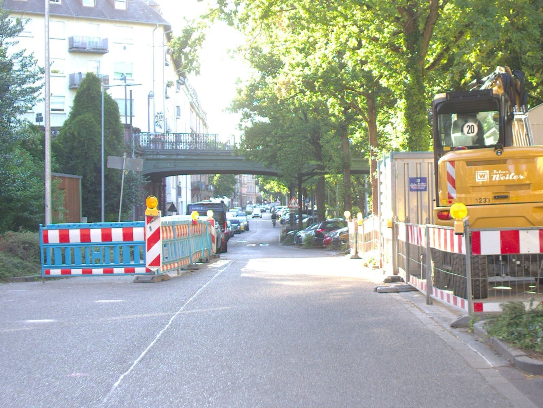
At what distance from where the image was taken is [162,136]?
78.5 meters

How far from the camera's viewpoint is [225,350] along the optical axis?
11.0 metres

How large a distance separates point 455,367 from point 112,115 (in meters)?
45.9

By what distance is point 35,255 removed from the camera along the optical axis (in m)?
24.4

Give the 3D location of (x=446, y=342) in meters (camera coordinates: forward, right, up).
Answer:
(10.92, 1.64, -1.29)

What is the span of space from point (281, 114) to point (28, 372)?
142 feet

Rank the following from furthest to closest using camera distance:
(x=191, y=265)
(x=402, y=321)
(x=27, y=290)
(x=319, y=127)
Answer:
1. (x=319, y=127)
2. (x=191, y=265)
3. (x=27, y=290)
4. (x=402, y=321)

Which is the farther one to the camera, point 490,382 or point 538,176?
point 538,176

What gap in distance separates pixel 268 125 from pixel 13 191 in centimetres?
2725

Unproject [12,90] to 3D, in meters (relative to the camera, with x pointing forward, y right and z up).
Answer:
(31.24, -6.94, 3.00)

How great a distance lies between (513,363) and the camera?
948 cm

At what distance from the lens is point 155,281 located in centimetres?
2121

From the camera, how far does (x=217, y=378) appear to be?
925cm

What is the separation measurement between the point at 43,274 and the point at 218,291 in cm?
592

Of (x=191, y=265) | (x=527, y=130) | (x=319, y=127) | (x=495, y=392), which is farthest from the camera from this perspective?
(x=319, y=127)

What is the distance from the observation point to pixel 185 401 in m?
8.29

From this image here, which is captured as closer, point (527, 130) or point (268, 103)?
point (527, 130)

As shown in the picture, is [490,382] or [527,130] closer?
[490,382]

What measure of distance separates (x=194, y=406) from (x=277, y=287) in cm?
1075

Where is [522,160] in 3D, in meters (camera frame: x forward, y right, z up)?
(15.28, 3.31, 0.57)

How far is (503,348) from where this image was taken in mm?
10086

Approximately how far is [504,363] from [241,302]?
676cm

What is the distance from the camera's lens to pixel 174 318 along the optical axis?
1379 centimetres
